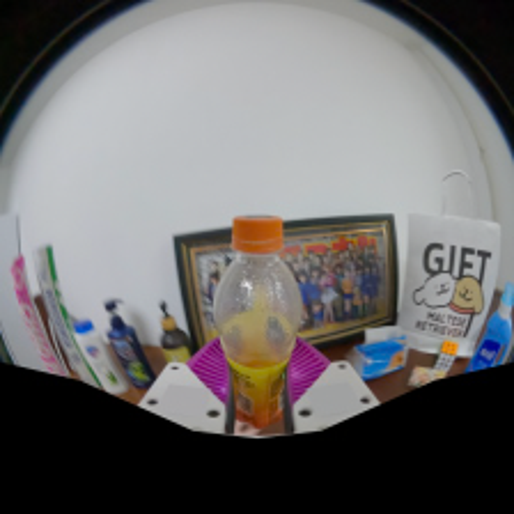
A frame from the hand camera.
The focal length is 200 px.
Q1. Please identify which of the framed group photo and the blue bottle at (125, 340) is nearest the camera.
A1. The blue bottle is in front.

